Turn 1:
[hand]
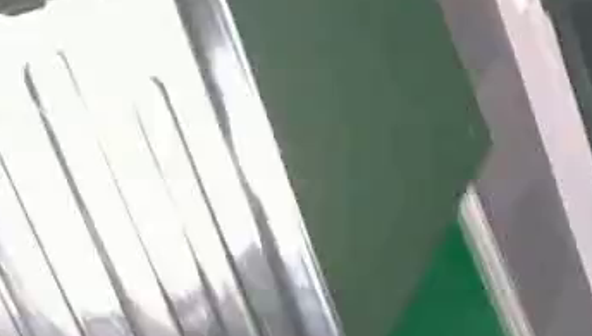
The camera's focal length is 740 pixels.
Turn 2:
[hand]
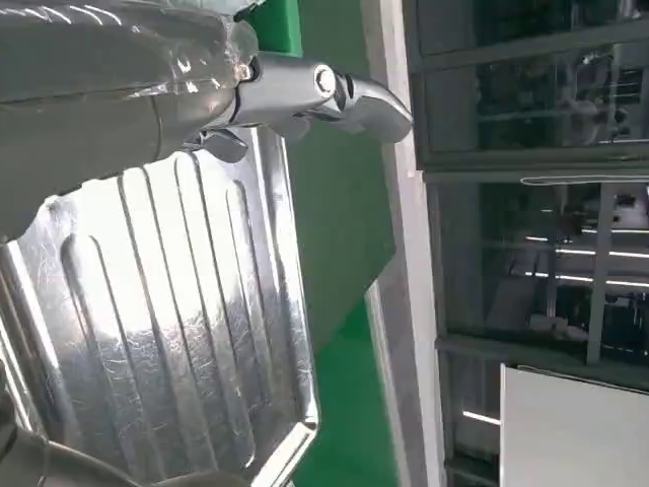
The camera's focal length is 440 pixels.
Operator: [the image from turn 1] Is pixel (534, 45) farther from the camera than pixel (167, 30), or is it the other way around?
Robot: pixel (534, 45)
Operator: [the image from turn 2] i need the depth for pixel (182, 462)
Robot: about 275 mm
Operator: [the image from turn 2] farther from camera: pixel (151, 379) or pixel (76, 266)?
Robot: pixel (151, 379)
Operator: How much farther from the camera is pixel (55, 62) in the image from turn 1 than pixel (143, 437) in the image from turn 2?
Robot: 46 mm
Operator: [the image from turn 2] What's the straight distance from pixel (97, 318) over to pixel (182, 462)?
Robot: about 117 mm
